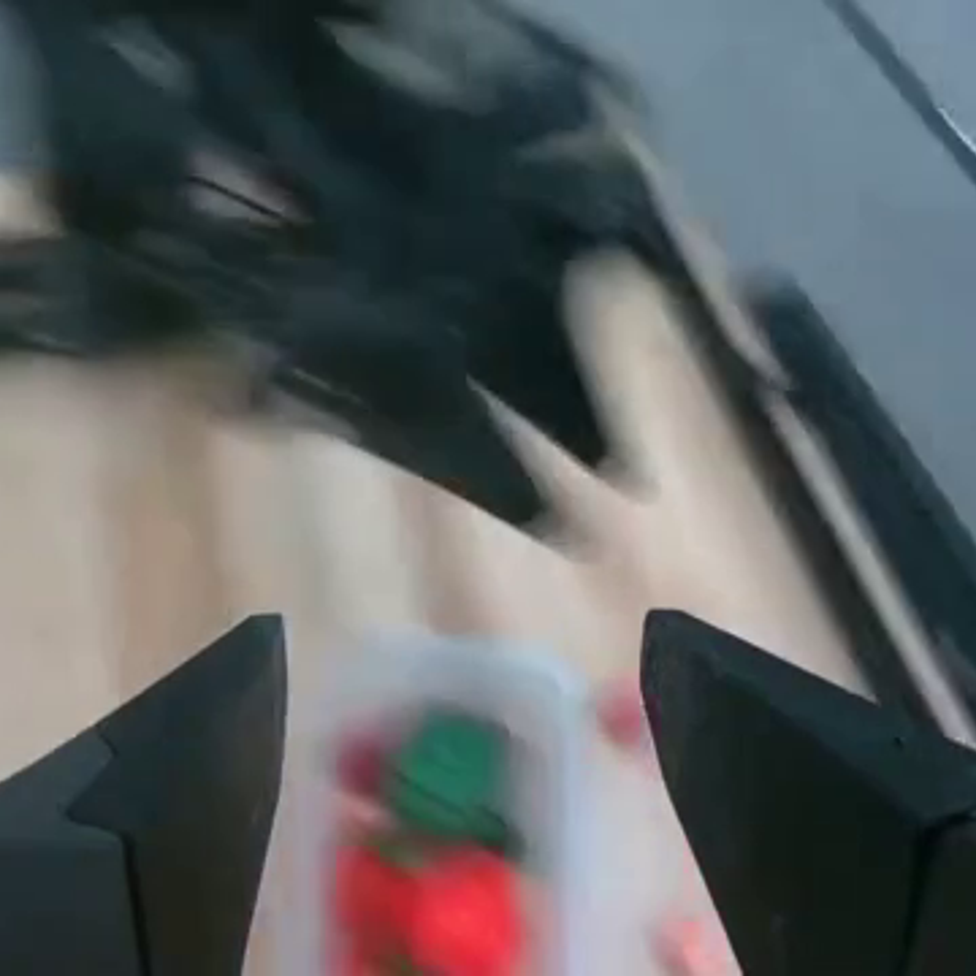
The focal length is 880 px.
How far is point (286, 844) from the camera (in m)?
0.431
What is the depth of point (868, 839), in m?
0.065
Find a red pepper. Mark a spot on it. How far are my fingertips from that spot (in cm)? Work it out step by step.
Where the fingertips would meet: at (467, 641), depth ≈ 10.9 cm
Red pepper: at (467, 917), depth ≈ 36.5 cm
Ahead = object depth - fingertip depth = 36.5 - 10.9 = 25.6 cm
Right of the fingertips ≈ 2.5 cm
Down from the fingertips ≈ 15.9 cm
Total distance = √(ahead² + right² + down²) = √(25.6² + 2.5² + 15.9²) = 30.2 cm
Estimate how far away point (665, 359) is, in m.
0.584
